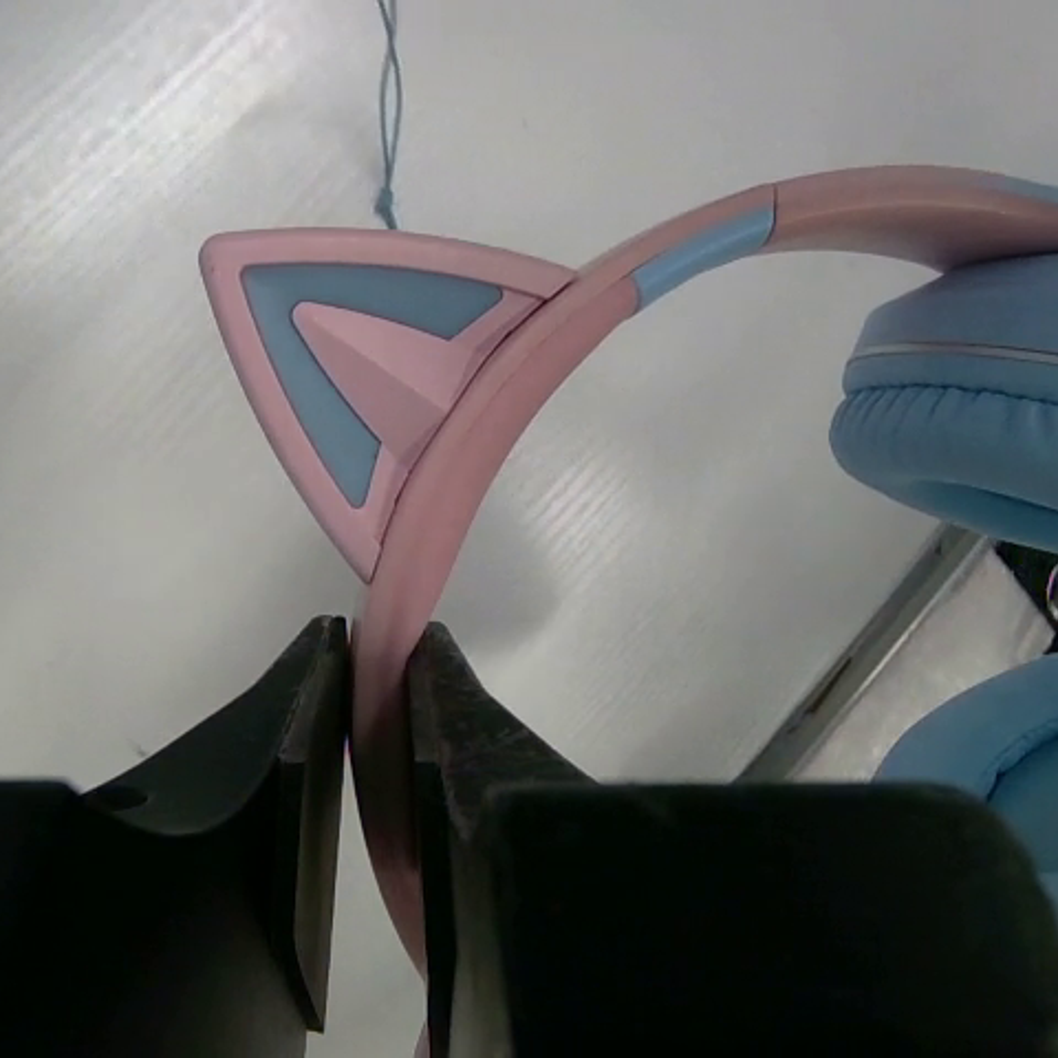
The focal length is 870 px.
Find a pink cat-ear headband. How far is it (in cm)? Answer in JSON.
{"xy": [397, 358], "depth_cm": 12.4}
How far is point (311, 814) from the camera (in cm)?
9.6
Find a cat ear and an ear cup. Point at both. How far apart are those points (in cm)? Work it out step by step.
Cat ear: pixel (358, 331), depth ≈ 12.3 cm
Ear cup: pixel (975, 408), depth ≈ 12.9 cm
Gap across the image ≈ 9.3 cm
Depth gap = 12.9 - 12.3 = 0.6 cm
Distance = √(gap across the image² + depth gap²) = √(9.3² + 0.6²) = 9.3 cm
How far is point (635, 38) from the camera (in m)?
0.298
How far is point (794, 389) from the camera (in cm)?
33.3
